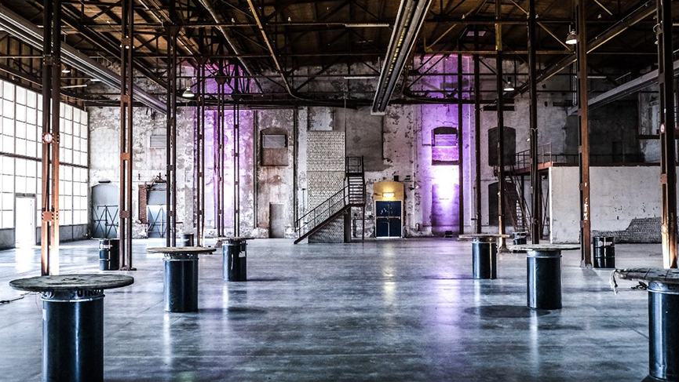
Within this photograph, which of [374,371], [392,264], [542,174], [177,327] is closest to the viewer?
[374,371]

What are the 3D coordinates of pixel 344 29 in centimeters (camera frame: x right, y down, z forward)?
(25, -730, 2446)

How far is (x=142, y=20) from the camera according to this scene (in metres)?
21.8

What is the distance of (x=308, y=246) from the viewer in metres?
22.9

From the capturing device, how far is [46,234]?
10488 mm

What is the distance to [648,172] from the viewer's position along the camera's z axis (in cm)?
2236

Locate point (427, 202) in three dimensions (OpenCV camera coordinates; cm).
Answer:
(462, 61, 2856)

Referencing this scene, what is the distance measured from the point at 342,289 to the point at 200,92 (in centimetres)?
1597

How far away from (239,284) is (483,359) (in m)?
6.85

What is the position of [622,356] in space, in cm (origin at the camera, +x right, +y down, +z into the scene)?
(287, 167, 550)

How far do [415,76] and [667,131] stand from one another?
19.1 m

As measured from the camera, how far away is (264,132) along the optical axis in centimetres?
2941

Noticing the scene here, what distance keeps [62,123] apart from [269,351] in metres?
25.8

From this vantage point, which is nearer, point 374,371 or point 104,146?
point 374,371

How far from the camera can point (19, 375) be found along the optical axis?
5.16 meters

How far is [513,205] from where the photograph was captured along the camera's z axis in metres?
28.0

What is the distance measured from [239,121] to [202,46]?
756 centimetres

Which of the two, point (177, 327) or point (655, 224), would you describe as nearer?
point (177, 327)

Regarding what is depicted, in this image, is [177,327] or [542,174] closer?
[177,327]

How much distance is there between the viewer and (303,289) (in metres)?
10.6

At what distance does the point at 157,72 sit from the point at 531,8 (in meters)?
15.5

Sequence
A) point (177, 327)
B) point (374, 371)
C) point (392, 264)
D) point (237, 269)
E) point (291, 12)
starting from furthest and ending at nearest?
point (291, 12)
point (392, 264)
point (237, 269)
point (177, 327)
point (374, 371)

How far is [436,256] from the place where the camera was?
17.6 metres
